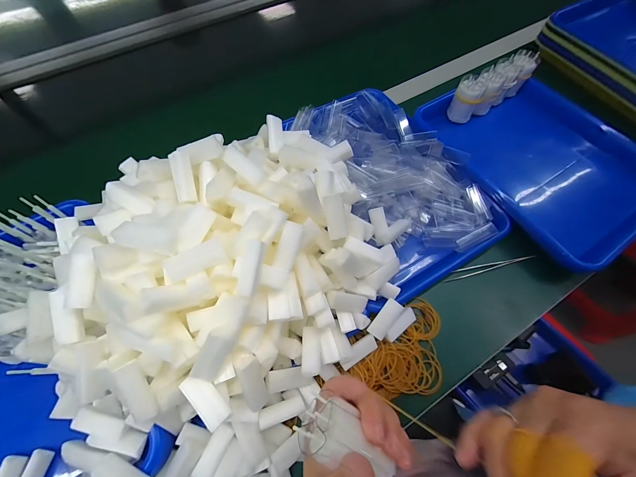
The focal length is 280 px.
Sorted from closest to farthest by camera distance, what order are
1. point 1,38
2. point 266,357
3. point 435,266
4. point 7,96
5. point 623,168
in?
point 266,357, point 435,266, point 623,168, point 1,38, point 7,96

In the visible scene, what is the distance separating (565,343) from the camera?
56.5cm

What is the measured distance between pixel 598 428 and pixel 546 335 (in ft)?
1.798

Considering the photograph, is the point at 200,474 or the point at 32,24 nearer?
the point at 200,474

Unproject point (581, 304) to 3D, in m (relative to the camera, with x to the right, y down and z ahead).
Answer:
(0.984, 0.246, 1.049)

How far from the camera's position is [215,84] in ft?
5.389

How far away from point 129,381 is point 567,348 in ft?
2.433

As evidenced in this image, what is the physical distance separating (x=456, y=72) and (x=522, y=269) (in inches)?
17.76

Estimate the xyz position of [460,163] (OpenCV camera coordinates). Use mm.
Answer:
(210, -110, 412)

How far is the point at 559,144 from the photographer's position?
0.538 metres

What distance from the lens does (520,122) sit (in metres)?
0.599

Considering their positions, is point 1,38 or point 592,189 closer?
point 592,189

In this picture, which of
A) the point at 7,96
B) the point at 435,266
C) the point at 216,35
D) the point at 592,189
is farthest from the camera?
the point at 216,35

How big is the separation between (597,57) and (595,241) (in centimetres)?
38.0

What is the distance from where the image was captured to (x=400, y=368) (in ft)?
1.039

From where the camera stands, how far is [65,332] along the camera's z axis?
23.1cm

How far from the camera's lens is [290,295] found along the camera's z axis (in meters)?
0.257

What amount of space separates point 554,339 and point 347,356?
552 millimetres

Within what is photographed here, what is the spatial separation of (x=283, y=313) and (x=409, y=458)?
139 mm

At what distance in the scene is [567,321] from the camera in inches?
43.88

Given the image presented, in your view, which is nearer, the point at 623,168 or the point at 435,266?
the point at 435,266

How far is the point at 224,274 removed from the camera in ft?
0.769

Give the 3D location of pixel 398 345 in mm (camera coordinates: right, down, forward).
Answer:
(93, 125, 326)
